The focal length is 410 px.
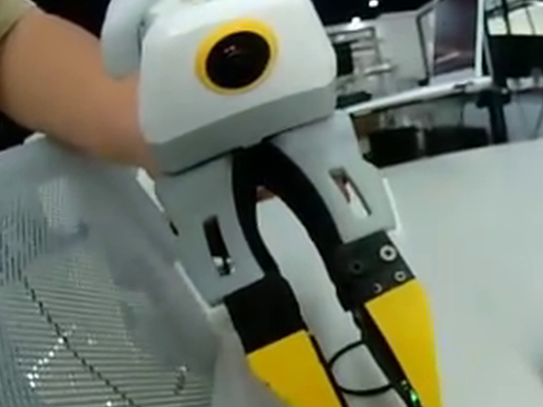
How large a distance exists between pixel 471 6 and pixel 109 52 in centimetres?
69.7

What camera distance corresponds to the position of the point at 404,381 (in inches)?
4.34

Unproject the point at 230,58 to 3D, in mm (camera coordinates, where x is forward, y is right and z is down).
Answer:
(131, -16, -49)

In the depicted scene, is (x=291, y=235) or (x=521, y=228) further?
(x=291, y=235)

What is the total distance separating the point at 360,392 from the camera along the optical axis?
157 millimetres

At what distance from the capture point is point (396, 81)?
173.30 inches

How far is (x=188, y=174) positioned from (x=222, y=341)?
0.124m

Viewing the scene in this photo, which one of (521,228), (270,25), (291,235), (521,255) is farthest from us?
(291,235)

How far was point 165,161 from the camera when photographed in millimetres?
155

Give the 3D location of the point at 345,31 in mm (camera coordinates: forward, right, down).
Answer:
(4531, 727, -2082)

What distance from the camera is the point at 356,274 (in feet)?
0.409

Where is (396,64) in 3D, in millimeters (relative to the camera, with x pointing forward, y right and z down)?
(4410, 1337, -1675)

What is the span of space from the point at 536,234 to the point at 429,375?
0.205 meters

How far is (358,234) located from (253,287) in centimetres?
3.9

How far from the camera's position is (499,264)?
0.224m

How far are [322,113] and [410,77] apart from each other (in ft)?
15.459

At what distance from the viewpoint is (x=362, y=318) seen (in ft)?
0.407

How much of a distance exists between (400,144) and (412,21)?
7.818 ft

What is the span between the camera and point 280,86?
0.467 ft

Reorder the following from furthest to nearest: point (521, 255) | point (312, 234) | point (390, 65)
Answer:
point (390, 65), point (521, 255), point (312, 234)

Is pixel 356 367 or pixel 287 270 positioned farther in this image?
pixel 287 270

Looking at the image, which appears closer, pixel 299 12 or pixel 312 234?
pixel 299 12

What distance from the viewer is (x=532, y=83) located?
6.784ft
